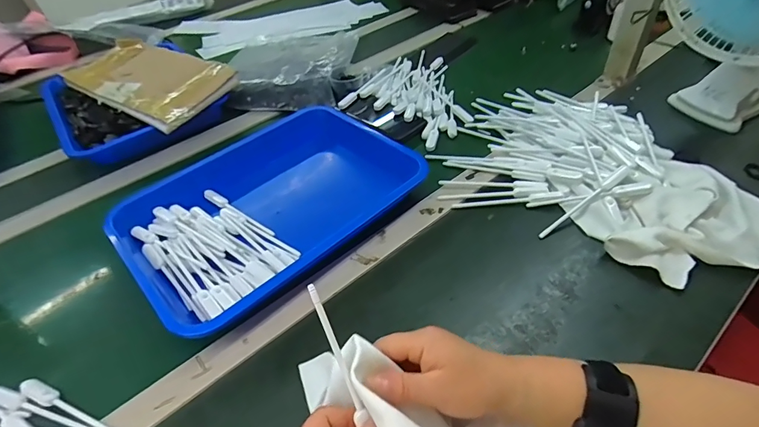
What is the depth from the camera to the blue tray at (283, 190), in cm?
57.2
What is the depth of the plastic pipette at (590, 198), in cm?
51.8
